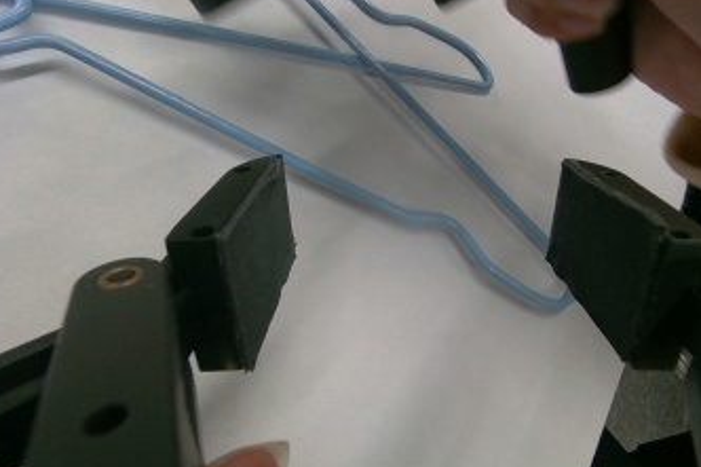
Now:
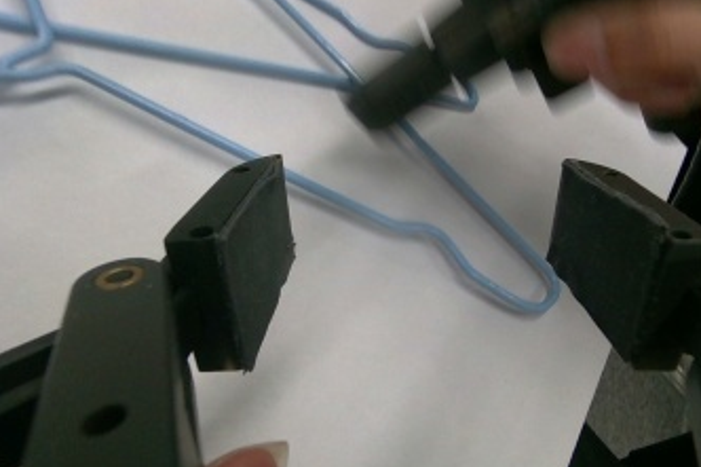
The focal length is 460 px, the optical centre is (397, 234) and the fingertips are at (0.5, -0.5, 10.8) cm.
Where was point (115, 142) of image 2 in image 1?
[102, 124]
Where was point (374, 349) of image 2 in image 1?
[383, 348]
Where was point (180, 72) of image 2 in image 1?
[174, 47]
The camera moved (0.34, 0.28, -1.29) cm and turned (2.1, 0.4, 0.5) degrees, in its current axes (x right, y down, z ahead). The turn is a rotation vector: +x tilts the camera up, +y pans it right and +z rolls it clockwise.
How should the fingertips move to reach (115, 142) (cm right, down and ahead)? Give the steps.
Same point in image 1: (102, 124)
Lens distortion: small
With the camera's turn undone = (102, 124) rotated by (-2.1, -0.4, -0.5) degrees = (99, 144)
Parallax in x = 99 - 115 = -16 px
Pixels from centre = 99 - 397 = -298 px
Depth = (focal length × move right - pixels from centre × move ahead) / parallax = (460 × 0.34 - (-298) × (-1.29)) / (-16) = (156.4 - 384.42) / (-16) = -228.02 / (-16) = 14.3 cm
Right of the camera = (x - centre x) × depth / focal length = (115 - 397) × 14.3 / 460 = -8.8 cm
Down from the camera = (y - centre y) × depth / focal length = (142 - 234) × 14.3 / 460 = -2.9 cm
From the fingertips = (right, down, depth) - fingertips = (-8.8, -2.9, 14.3) - (0.5, -0.5, 10.8) = (-9.3, -2.4, 3.5) cm
Between the fingers? no
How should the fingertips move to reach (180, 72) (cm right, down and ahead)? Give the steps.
Same point in image 1: (174, 47)
Lens distortion: small
With the camera's turn undone = (174, 47) rotated by (-2.1, -0.4, -0.5) degrees = (172, 68)
Parallax in x = 172 - 180 = -8 px, too small to triangulate
Depth by eye ≈ 17.5 cm
Right of the camera = (x - centre x) × depth / focal length = (180 - 397) × 17.5 / 460 = -8.3 cm
Down from the camera = (y - centre y) × depth / focal length = (72 - 234) × 17.5 / 460 = -6.2 cm
From the fingertips = (right, down, depth) - fingertips = (-8.3, -6.2, 17.5) - (0.5, -0.5, 10.8) = (-8.8, -5.7, 6.7) cm
Between the fingers? no
